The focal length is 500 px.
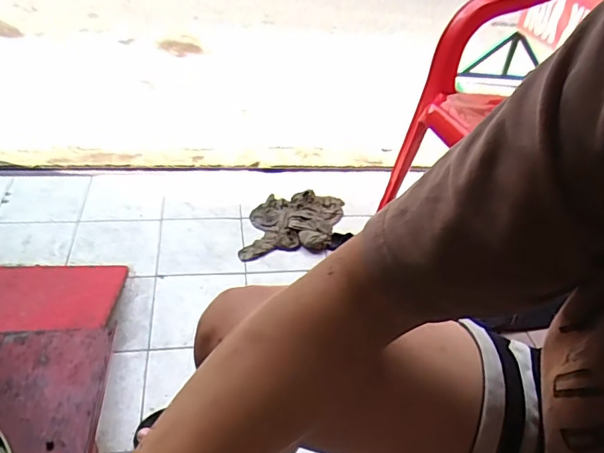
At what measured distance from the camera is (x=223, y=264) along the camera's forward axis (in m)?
1.164

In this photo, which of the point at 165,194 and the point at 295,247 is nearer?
the point at 295,247

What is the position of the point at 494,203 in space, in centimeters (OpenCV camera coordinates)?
(9.8, -1.2, 25.3)

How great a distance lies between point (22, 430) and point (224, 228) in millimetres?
818

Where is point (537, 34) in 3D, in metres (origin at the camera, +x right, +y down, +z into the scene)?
(1.004, -0.821, 2.136)

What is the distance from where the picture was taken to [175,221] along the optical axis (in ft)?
4.176

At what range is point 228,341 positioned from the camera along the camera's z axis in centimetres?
31.6

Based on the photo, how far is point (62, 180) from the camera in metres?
1.344

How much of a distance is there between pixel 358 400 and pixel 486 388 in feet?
0.357

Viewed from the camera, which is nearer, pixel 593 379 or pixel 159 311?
pixel 593 379

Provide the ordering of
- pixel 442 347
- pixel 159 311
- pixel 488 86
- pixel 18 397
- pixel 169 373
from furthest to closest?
1. pixel 488 86
2. pixel 159 311
3. pixel 169 373
4. pixel 18 397
5. pixel 442 347

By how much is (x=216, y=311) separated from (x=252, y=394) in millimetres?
120

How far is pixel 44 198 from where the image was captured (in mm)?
1278

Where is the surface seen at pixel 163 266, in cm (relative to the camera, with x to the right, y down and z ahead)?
(-31.8, 9.0, 113.2)

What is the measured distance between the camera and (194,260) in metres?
1.165

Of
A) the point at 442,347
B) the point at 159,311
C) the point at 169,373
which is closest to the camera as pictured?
the point at 442,347

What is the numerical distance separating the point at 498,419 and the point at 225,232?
0.944 metres

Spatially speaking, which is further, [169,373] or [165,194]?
[165,194]

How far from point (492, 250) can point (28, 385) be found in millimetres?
500

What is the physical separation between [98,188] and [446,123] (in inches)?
35.21

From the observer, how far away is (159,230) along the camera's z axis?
1.231 meters

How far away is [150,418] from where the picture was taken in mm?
836

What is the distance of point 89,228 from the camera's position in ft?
3.998
